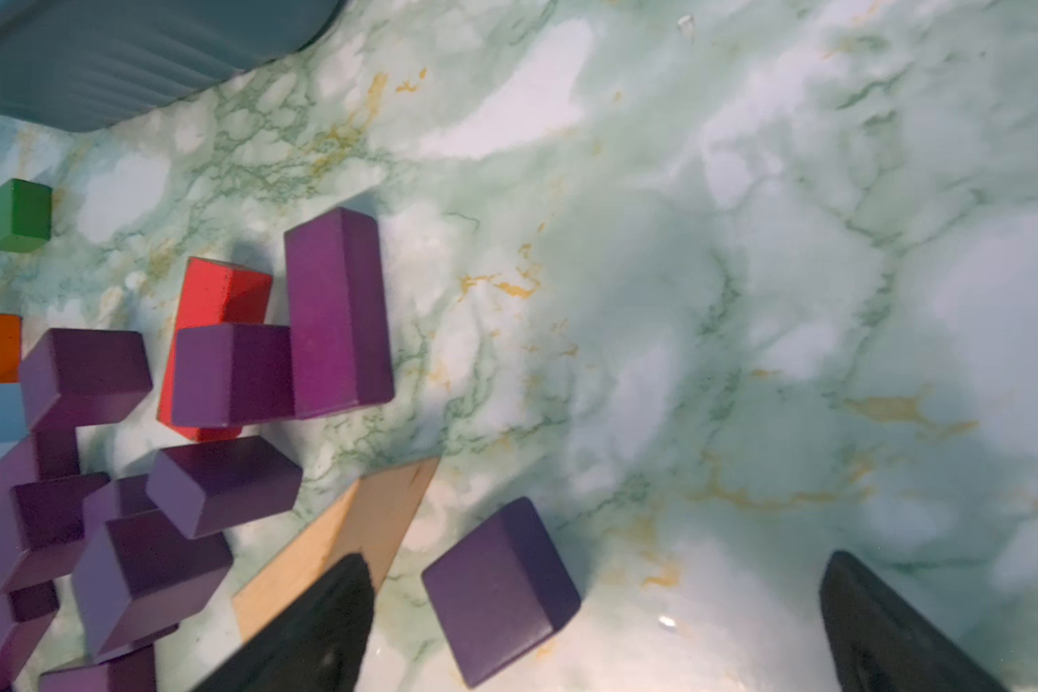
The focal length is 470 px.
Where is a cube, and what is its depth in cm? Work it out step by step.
Location: (501, 589)
Opposite edges: (441, 628), (557, 551)
Apparent size = √((557 − 441)² + (628 − 551)²) = 139 px
Real size ≈ 3.4 cm
Depth = focal length × real size ÷ apparent size = 470 × 3.4 ÷ 139 = 11.5 cm
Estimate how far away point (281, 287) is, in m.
0.176
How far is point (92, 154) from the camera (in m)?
0.243
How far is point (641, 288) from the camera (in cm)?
12.1
